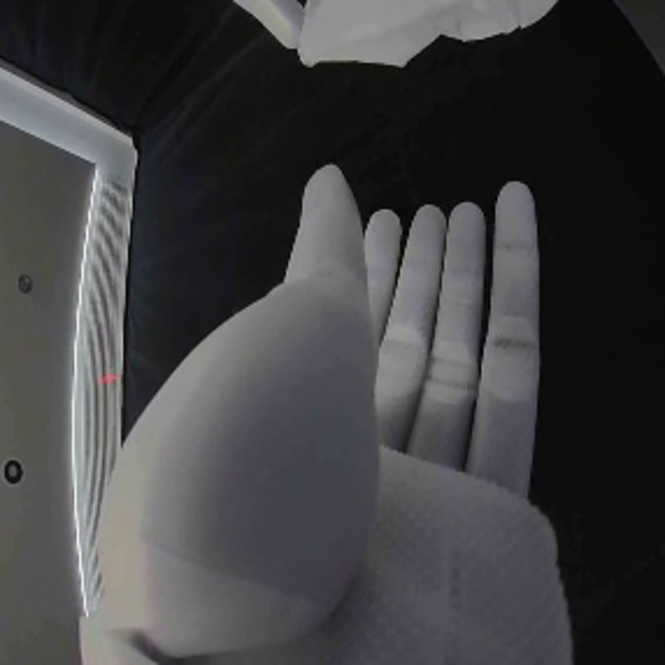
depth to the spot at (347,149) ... 26.8 inches
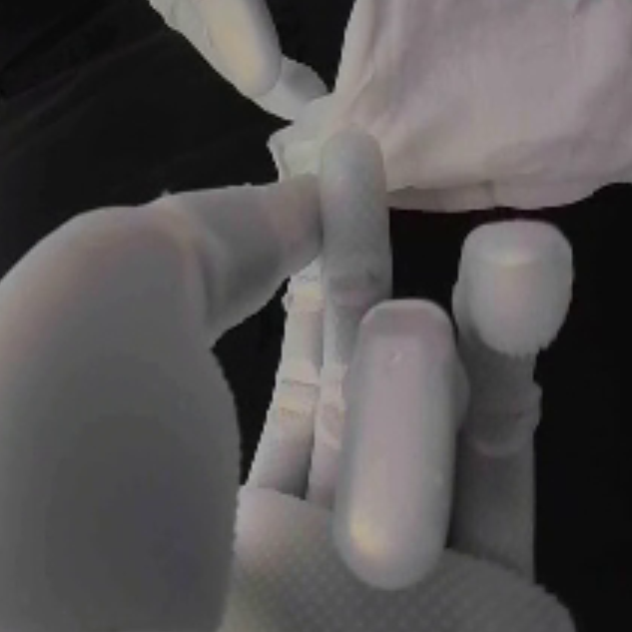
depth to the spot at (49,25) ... 43.9 inches
